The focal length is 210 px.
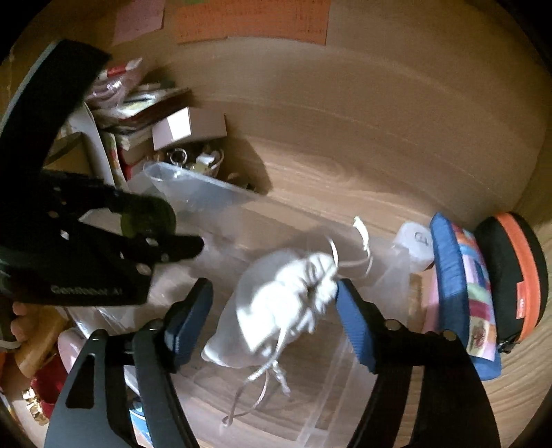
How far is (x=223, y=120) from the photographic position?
0.839 feet

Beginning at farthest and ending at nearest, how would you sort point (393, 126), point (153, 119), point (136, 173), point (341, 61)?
point (136, 173) > point (153, 119) > point (393, 126) > point (341, 61)

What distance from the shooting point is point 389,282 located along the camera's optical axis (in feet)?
0.472

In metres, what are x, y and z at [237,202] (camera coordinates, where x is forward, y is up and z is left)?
(0.188, 0.024, 0.031)

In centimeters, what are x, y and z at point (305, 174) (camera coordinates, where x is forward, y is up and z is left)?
(27.2, 7.3, -4.3)

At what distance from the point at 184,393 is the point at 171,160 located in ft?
0.801

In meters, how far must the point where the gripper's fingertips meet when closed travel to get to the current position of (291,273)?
0.015

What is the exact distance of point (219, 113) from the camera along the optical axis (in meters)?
0.248

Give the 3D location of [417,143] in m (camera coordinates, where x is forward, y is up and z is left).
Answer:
(0.186, 0.098, -0.165)

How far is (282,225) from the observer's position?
0.183 m

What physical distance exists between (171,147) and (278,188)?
0.158m

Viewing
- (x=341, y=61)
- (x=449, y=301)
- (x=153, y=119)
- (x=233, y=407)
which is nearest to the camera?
(x=233, y=407)

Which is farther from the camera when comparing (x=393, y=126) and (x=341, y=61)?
(x=393, y=126)

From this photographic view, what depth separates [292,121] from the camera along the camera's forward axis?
23.2cm

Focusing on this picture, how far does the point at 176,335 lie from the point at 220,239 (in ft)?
0.557

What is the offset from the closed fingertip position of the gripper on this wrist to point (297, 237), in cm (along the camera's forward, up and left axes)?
(5.5, 3.0, -2.1)

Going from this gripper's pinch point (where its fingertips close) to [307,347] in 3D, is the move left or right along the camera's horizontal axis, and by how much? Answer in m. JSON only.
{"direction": "right", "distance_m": 0.028}

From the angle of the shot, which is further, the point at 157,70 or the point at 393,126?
the point at 157,70

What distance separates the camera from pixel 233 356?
11.6 centimetres

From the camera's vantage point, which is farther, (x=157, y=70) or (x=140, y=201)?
(x=157, y=70)

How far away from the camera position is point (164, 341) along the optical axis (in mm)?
67

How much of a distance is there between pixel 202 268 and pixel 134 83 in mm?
263

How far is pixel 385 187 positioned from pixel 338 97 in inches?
4.95

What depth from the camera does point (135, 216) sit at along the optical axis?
0.469ft

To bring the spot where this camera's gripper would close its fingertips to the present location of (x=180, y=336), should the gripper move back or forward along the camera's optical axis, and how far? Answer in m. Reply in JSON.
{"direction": "back", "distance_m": 0.060}

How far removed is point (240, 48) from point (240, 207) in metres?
0.199

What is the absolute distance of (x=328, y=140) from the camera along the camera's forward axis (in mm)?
232
